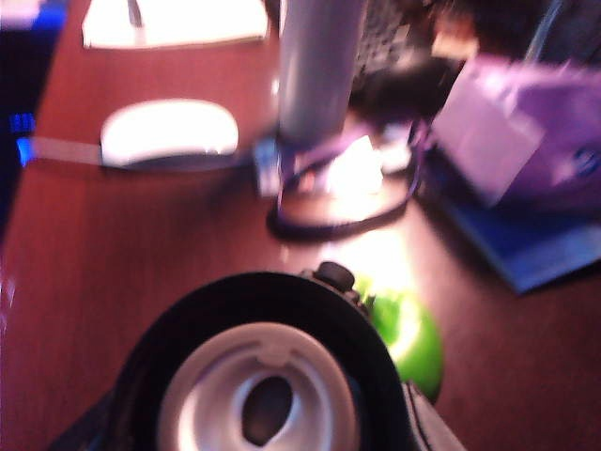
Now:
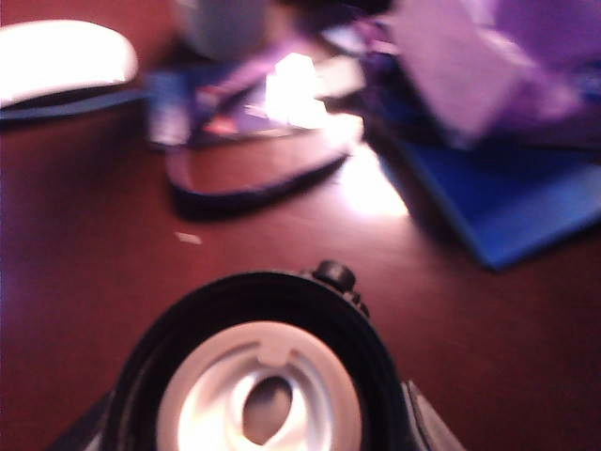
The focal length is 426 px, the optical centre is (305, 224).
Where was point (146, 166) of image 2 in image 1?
[250, 205]
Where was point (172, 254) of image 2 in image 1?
[272, 265]
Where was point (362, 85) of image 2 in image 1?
[412, 162]
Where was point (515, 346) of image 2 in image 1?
[547, 350]
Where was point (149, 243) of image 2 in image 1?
[254, 257]
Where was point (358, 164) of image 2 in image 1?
[411, 216]
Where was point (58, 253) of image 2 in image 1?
[184, 258]
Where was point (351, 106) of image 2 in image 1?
[403, 177]
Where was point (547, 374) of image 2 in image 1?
[575, 372]
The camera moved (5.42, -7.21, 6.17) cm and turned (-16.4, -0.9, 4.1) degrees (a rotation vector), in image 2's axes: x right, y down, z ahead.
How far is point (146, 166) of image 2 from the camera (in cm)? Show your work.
Match in image 1: (250, 205)
Lens distortion: small
Corrected for the turn = (250, 205) rotated by (16.4, 0.9, -4.1) degrees = (248, 82)
Disparity in x = 248 - 146 = 102 px
Pixels from centre = 248 - 305 = -57 px
Depth = (focal length * move right - pixels from centre * move ahead) / disparity = (426 * 5.42 - (-57) * 6.17) / 102 = (2308.92 - (-351.69)) / 102 = 2660.61 / 102 = 26.1 cm
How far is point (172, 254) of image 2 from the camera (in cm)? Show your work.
Match in image 1: (272, 265)
Lens distortion: small
Corrected for the turn = (272, 265) rotated by (16.4, 0.9, -4.1) degrees = (277, 144)
Disparity in y = 144 - 254 = -110 px
Pixels from centre = 144 - 224 = -80 px
Depth = (focal length * move down - pixels from centre * move ahead) / disparity = (426 * (-7.21) - (-80) * 6.17) / (-110) = (-3071.46 - (-493.6)) / (-110) = -2577.86 / (-110) = 23.4 cm
